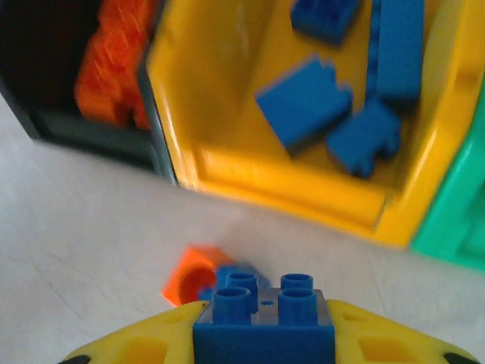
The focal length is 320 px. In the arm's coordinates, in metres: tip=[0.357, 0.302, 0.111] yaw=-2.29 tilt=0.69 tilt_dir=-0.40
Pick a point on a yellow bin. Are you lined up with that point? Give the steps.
Yellow bin: pixel (217, 51)
Where the gripper would land if lowered vertically: (263, 320)
Gap right in the image: about -0.029 m
Gap up in the image: about 0.115 m
Image right, in the arm's axes = (cos(yaw), sin(yaw)) = (cos(-2.29), sin(-2.29)) = (-0.659, -0.752)
Image up, in the arm's axes = (-sin(yaw), cos(yaw)) = (0.752, -0.659)
Move = gap right * image right + gap up * image up = -0.029 * (-0.659, -0.752) + 0.115 * (0.752, -0.659) = (0.106, -0.054) m
New position = tip + move = (0.357, 0.302) + (0.106, -0.054) = (0.463, 0.248) m
Distance to move = sqrt(0.106^2 + (-0.054)^2) = 0.119 m
Lined up (within 0.02 m)? 0.119 >= 0.02, so no
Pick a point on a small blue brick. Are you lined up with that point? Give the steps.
Small blue brick: pixel (325, 20)
Where the gripper would land if lowered vertically: (263, 320)
Gap right in the image: about 0.021 m
Gap up in the image: about 0.151 m
Image right, in the arm's axes = (cos(yaw), sin(yaw)) = (cos(-2.29), sin(-2.29)) = (-0.659, -0.752)
Image up, in the arm's axes = (-sin(yaw), cos(yaw)) = (0.752, -0.659)
Move = gap right * image right + gap up * image up = 0.021 * (-0.659, -0.752) + 0.151 * (0.752, -0.659) = (0.100, -0.115) m
New position = tip + move = (0.357, 0.302) + (0.100, -0.115) = (0.457, 0.187) m
Distance to move = sqrt(0.100^2 + (-0.115)^2) = 0.152 m
Lined up (within 0.02 m)? 0.152 >= 0.02, so no
